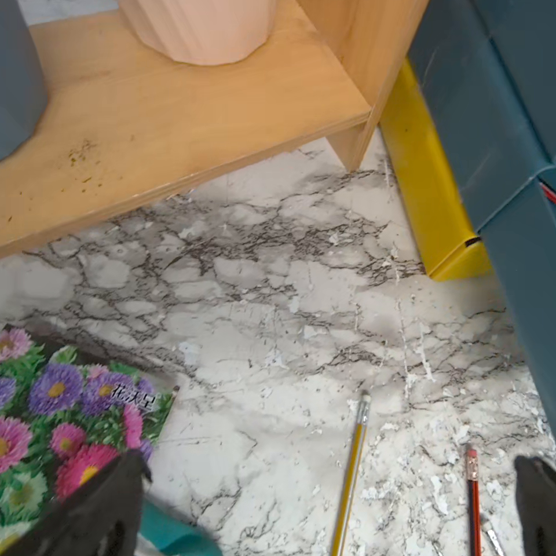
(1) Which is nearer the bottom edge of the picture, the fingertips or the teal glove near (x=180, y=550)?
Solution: The teal glove near (x=180, y=550).
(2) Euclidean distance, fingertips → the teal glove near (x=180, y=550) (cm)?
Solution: 17.9
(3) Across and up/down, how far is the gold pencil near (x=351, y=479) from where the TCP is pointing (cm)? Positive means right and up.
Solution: (+1.7, -15.2)
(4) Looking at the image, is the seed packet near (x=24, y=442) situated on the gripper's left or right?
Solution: left
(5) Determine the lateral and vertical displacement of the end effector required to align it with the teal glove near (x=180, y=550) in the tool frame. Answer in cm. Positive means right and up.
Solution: (-8.1, -14.7)
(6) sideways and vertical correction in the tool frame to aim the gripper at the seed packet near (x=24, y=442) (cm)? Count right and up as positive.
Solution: (-17.0, -9.9)
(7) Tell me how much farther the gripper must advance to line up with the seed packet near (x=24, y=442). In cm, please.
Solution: 8.9
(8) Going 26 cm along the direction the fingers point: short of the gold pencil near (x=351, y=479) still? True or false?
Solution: False.
